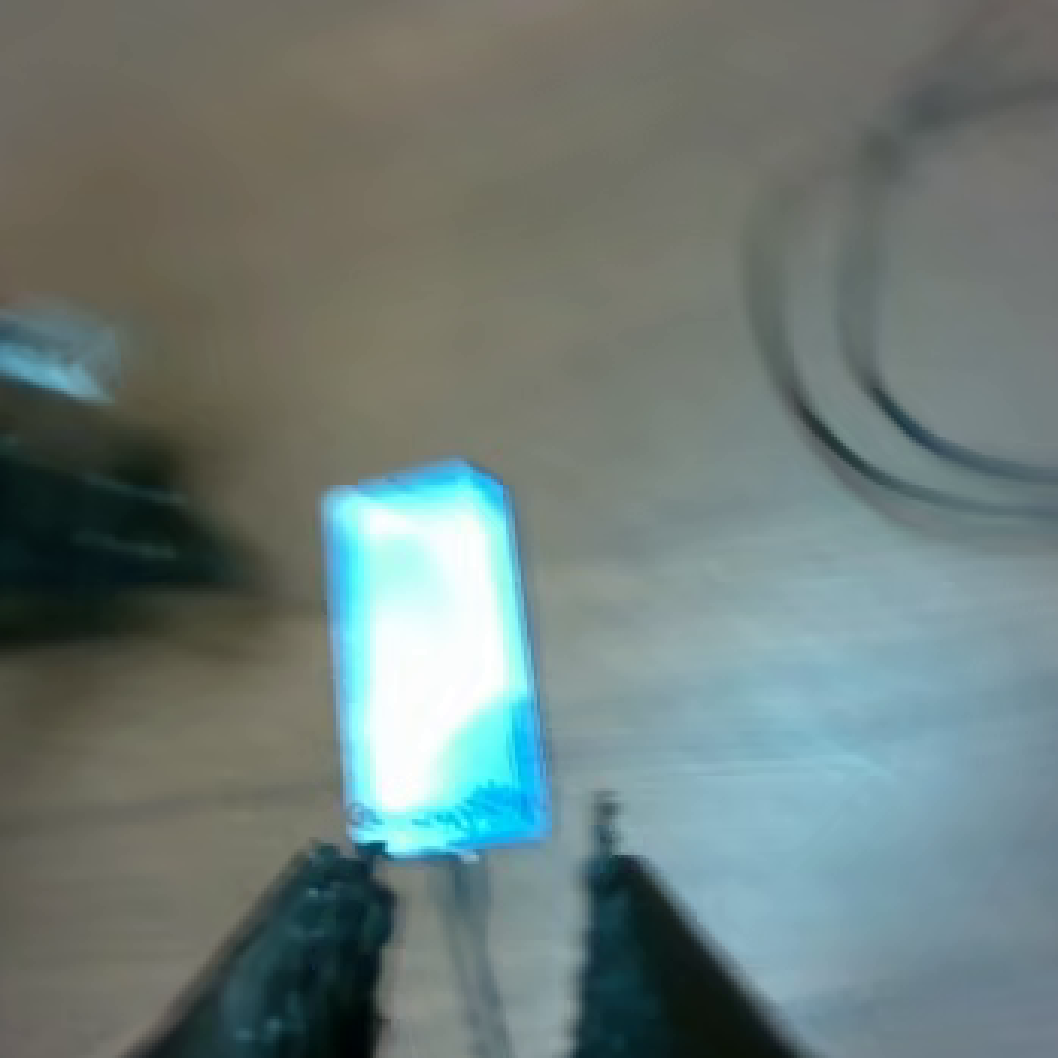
Q: What depth would a depth sensor at the camera report for the phone at <447, 786>?
A: 39.9 cm.
Q: What's the physical length of the phone at <447, 786>?
A: 17.1 cm.
